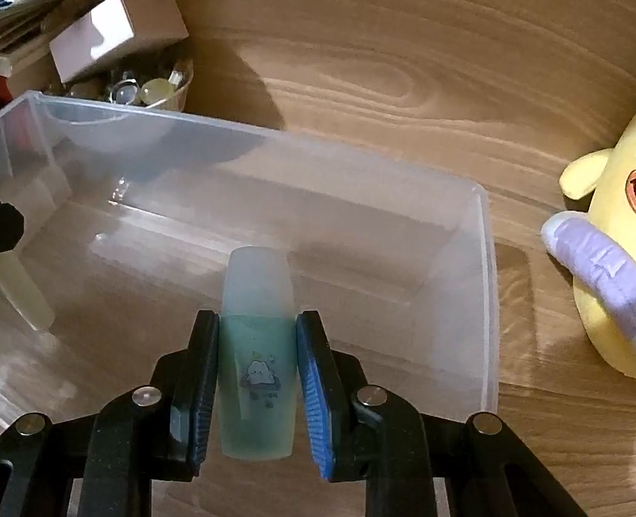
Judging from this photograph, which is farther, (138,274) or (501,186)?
(501,186)

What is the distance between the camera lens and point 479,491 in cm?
5.9

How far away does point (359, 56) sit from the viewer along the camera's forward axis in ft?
0.757

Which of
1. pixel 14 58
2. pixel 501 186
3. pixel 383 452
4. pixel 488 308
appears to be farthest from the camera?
pixel 501 186

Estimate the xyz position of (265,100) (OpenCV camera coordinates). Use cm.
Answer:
(-3.7, -12.0, 27.2)

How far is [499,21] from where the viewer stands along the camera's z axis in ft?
0.614

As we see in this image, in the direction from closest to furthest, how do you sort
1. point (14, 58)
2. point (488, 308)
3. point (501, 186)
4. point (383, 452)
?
point (383, 452) → point (488, 308) → point (14, 58) → point (501, 186)

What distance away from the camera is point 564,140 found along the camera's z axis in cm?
23.0

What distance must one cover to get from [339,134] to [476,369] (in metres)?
0.216

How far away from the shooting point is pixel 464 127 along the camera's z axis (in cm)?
24.9

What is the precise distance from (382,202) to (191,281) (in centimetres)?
10.5

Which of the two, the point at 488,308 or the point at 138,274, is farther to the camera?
the point at 138,274

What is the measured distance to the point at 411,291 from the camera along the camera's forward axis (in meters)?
0.205

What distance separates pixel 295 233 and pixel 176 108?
0.119 meters

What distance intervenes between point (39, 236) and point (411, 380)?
0.231 m

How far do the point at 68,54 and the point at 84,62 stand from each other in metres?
0.016

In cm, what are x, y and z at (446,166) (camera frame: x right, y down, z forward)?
(9.9, -6.7, 27.5)

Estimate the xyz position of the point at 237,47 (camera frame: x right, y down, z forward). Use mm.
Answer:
(-54, -153, 243)

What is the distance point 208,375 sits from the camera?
0.304 ft

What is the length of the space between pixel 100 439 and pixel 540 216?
1.010 feet

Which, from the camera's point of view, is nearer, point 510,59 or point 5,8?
point 5,8

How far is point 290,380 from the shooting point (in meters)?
0.112

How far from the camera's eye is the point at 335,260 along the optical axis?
0.209 meters
